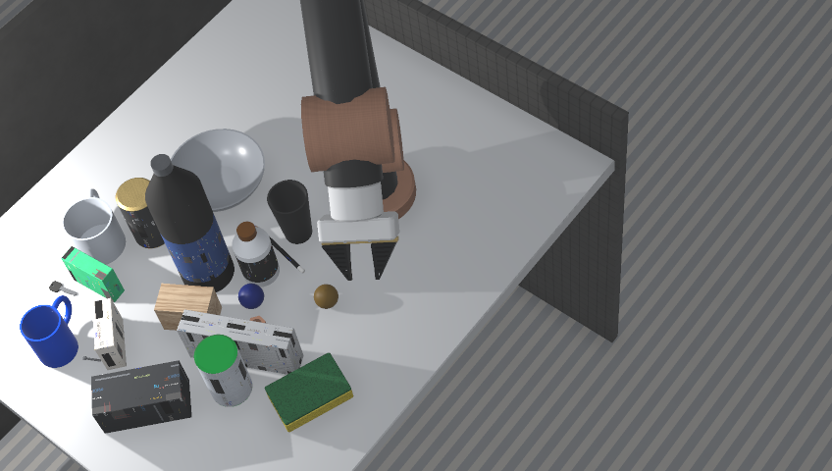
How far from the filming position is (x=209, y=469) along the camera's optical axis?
6.839 ft

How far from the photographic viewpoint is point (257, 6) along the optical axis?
101.91 inches

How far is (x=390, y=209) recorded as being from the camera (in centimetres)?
226.7

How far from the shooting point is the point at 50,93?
246.0cm

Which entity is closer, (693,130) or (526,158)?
(526,158)

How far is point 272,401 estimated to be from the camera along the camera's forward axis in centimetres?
210.1

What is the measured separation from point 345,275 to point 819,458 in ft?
4.08

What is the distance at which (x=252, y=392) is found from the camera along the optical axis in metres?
2.15

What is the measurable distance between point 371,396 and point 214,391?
0.24 m

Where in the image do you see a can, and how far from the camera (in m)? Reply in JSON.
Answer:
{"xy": [223, 370], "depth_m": 2.039}

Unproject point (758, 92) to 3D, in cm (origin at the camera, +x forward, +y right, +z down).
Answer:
(315.4, 78.5, -32.7)

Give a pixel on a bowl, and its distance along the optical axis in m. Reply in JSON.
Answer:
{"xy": [223, 165], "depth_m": 2.389}

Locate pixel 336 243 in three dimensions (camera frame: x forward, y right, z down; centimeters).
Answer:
(185.6, -10.8, 1.1)

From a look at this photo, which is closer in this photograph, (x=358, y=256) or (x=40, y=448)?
(x=358, y=256)

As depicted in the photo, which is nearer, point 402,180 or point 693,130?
point 402,180

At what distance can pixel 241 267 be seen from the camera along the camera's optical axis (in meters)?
2.21

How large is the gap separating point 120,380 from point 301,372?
0.908 feet

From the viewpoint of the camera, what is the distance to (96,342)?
7.029ft

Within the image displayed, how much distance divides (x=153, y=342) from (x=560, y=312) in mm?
996
